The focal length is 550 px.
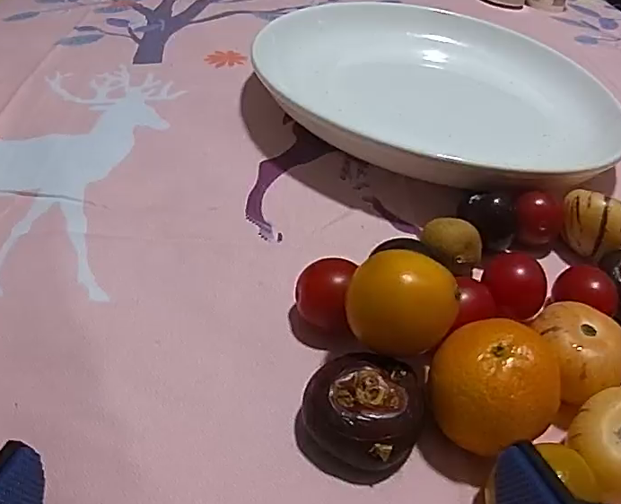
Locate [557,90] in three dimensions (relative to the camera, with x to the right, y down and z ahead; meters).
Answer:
(0.193, -0.128, 0.387)

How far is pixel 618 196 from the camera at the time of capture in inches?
12.34

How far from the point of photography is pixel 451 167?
0.835ft

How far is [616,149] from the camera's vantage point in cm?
29.5

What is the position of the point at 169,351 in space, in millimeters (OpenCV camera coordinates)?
(-54, 38, 205)

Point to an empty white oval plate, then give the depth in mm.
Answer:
(442, 99), 370 mm

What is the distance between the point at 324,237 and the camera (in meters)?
0.264

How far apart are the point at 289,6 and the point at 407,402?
46.2 cm

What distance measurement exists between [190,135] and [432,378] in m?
0.217

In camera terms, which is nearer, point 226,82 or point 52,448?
point 52,448

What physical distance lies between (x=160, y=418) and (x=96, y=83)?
284mm

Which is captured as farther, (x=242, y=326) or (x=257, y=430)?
(x=242, y=326)

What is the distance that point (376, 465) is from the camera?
0.167 meters

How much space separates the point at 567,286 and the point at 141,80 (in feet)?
1.036

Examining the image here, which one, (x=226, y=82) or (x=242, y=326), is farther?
(x=226, y=82)

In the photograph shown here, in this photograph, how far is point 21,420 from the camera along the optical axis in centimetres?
17.3

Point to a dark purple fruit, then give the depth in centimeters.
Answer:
(363, 412), 17.0 centimeters

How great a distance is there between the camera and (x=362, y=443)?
0.544 feet

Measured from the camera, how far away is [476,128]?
0.342 metres
